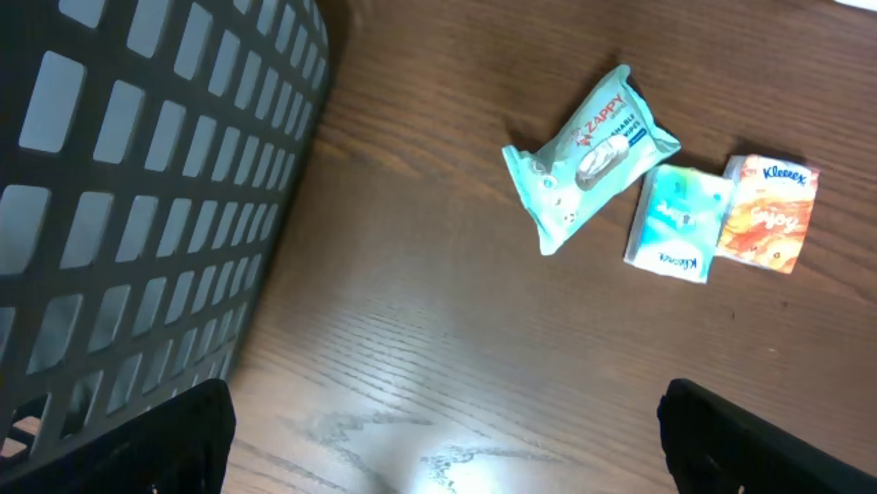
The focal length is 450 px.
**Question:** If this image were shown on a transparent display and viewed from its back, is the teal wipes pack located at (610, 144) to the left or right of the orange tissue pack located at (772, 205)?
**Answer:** right

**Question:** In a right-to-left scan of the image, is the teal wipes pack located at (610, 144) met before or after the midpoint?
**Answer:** before

